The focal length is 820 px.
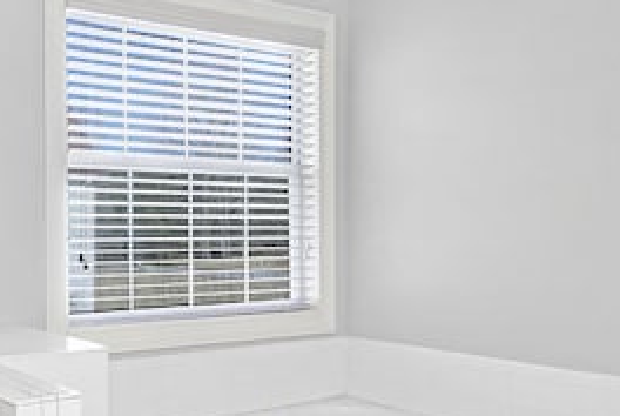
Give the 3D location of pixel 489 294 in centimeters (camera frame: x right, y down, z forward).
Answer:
(65, 33, 327)

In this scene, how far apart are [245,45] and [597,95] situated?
4.38 ft

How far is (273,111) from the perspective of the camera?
3595 millimetres

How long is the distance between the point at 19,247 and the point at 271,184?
4.04 ft

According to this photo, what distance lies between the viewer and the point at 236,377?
3.27 meters

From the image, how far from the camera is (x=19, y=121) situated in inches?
107

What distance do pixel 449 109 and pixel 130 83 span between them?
1.25 metres

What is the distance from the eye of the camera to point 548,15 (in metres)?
3.12

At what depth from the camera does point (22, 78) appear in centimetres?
273

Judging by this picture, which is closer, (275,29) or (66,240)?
(66,240)

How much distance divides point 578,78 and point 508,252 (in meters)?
0.65

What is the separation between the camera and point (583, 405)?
297cm

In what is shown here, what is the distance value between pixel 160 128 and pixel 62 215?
1.89ft

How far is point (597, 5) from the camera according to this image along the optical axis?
118 inches

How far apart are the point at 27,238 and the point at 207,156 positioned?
0.90 metres

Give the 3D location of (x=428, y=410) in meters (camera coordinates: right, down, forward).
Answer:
(0.46, 0.81, 3.39)

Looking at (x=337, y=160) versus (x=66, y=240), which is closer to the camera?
(x=66, y=240)

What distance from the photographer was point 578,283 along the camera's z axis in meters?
3.02

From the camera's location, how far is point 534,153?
124 inches

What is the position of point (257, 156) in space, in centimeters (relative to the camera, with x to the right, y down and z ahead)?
(-23, -22, 352)
